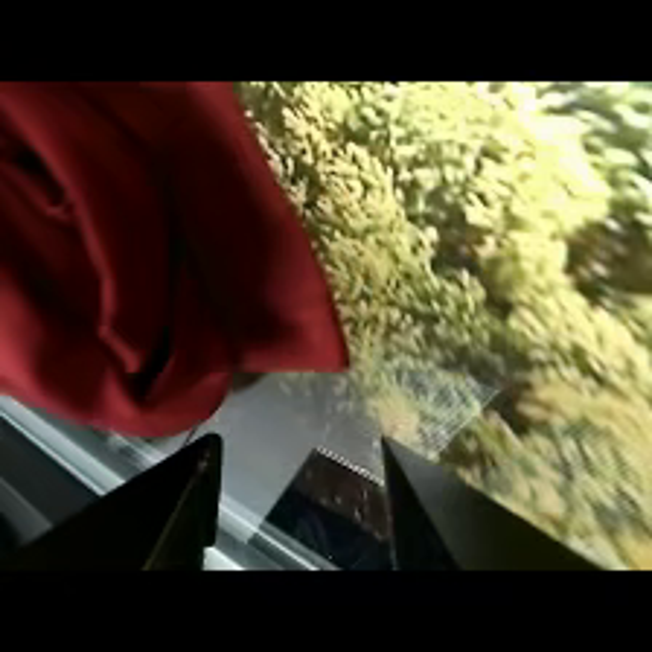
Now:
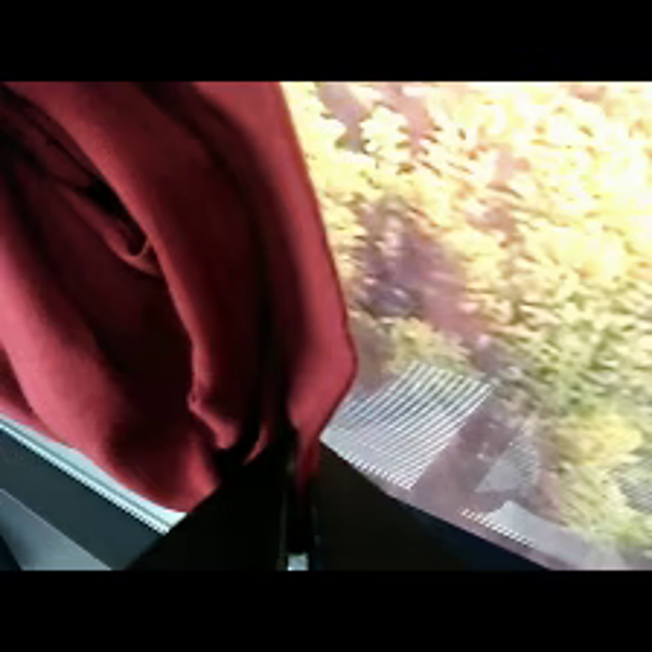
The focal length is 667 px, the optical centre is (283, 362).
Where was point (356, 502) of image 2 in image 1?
on the gripper
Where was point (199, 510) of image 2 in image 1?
on the gripper
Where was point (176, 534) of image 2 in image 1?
on the gripper
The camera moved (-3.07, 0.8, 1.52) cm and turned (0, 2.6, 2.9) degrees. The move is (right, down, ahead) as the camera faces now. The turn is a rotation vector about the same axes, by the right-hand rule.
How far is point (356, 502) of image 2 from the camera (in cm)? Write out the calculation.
In image 1: it moves with the camera, so can't triangulate
Depth by eye: about 12.2 cm
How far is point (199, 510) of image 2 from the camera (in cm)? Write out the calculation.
In image 1: it moves with the camera, so can't triangulate
Depth by eye: about 11.9 cm
